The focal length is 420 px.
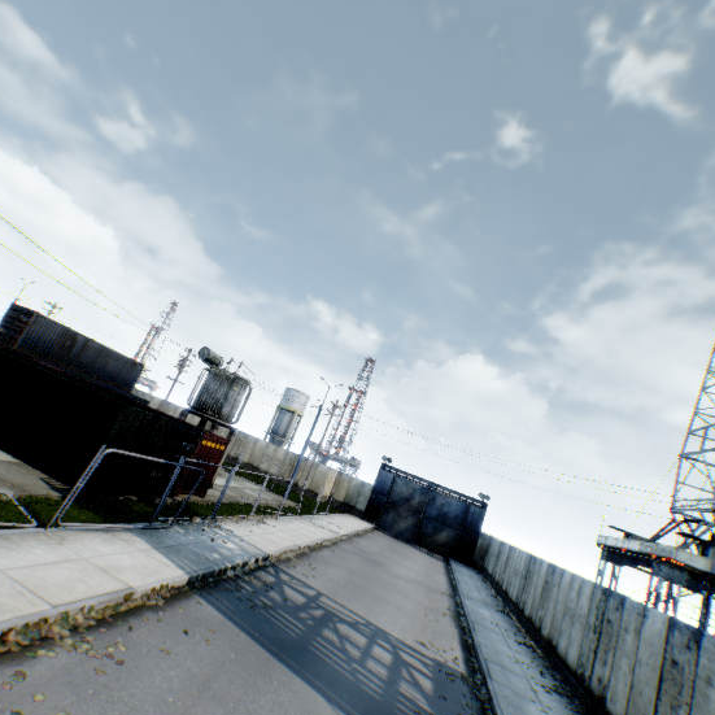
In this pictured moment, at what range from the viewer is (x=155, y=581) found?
28.7 ft

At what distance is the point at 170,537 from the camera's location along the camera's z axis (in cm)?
1205

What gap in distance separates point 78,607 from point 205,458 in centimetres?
1269

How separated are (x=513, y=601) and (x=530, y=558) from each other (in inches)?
117

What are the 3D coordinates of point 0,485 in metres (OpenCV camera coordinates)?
(-9.47, 3.44, 10.42)

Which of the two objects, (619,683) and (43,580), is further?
(619,683)

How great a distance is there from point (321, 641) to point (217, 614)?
2.65 m

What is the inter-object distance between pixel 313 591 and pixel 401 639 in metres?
3.04

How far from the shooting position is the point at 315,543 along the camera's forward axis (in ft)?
68.5

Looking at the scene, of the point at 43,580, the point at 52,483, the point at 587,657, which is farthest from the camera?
the point at 587,657

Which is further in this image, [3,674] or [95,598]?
[95,598]

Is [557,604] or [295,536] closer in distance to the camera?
[557,604]

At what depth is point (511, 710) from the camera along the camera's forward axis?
10106 millimetres

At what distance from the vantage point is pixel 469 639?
1552cm

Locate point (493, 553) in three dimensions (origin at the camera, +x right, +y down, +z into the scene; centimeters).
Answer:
(1139, 1673, 3578)

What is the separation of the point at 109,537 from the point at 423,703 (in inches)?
326

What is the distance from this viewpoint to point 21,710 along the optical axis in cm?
455

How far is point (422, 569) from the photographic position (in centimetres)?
2783

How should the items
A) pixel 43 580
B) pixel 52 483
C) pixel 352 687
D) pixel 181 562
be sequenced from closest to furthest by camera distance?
pixel 43 580 → pixel 352 687 → pixel 181 562 → pixel 52 483

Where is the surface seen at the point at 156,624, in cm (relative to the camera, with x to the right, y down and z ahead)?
(-379, 503, 752)

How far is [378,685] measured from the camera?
8903mm

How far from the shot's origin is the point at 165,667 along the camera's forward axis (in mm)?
6422

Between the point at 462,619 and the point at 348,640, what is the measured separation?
985cm
